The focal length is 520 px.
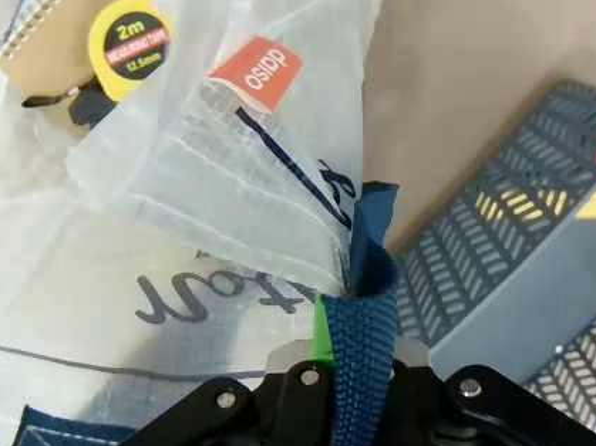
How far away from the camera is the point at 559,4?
1.032 feet

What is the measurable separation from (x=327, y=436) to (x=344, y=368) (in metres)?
0.017

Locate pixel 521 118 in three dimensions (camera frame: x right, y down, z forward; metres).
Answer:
(0.162, -0.074, 0.348)

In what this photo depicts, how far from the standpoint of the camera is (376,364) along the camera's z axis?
0.341 ft

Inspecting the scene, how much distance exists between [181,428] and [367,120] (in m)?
0.295

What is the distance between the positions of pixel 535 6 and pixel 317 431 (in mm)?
338

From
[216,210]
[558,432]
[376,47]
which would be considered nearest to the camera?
[558,432]

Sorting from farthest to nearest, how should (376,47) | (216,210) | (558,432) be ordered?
1. (376,47)
2. (216,210)
3. (558,432)

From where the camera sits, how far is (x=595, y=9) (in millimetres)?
312

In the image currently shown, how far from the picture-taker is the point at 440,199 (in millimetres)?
376

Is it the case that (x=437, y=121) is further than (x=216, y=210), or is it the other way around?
(x=437, y=121)

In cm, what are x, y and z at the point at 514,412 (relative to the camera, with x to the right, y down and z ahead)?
(4.1, 3.7, 8.9)

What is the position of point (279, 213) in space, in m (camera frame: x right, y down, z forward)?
(-0.004, -0.002, 0.124)

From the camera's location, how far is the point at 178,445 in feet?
0.289

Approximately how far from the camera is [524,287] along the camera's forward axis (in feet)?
1.317

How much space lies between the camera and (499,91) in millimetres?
342

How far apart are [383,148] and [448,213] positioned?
6.7 cm

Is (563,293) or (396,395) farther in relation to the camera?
(563,293)

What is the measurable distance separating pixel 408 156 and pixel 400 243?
0.068m

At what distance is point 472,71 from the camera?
33.9cm

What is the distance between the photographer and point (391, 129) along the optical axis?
14.10 inches
